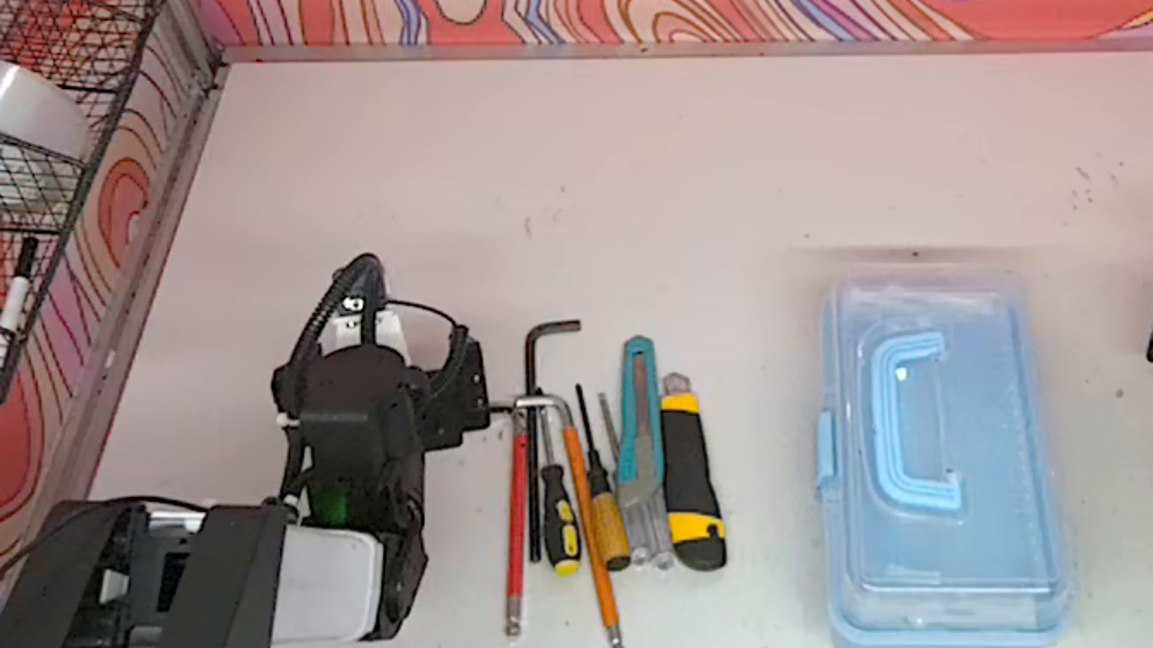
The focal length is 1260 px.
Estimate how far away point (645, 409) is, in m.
0.964
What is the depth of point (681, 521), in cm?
91.0
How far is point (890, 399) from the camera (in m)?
0.854
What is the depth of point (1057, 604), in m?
0.798
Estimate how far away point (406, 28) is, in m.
1.261
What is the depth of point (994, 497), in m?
0.799
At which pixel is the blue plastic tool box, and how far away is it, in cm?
(939, 490), 81.1 cm
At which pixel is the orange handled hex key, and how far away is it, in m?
(566, 425), 0.972 m
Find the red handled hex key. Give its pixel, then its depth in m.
(518, 470), 0.939 m
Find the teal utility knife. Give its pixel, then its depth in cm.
(641, 387), 98.4 cm
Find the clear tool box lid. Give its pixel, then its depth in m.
(937, 473), 0.815 m
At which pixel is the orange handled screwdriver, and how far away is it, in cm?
(612, 507), 90.7 cm
